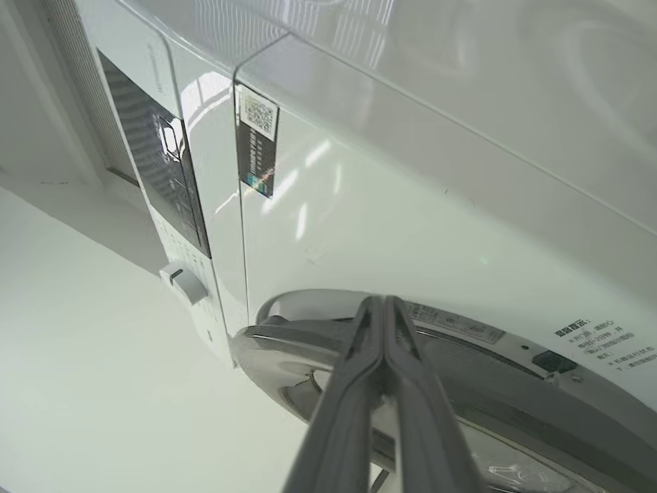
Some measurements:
### Distance between the surface at (542,357) and the surface at (186,182) please
Options: 27.7 centimetres | 56.1 centimetres
27.7 centimetres

### Report the point-to-point distance between the surface at (342,195) and the surface at (537,326).
Options: 7.6 centimetres | 12.4 centimetres | 20.4 centimetres
12.4 centimetres

### How far does the surface at (614,79) sit from the surface at (543,168)?
Options: 31.1 centimetres | 64.4 centimetres | 133.3 centimetres | 15.0 centimetres
15.0 centimetres

### Please tell me the depth of the surface at (614,79) as seen from the camera.
Options: 23.4 centimetres | 12.2 centimetres | 6.4 centimetres | 44.6 centimetres
23.4 centimetres

### how far away is the surface at (543,168) from the camera in this shot
Options: 16.7 centimetres | 28.1 centimetres
16.7 centimetres

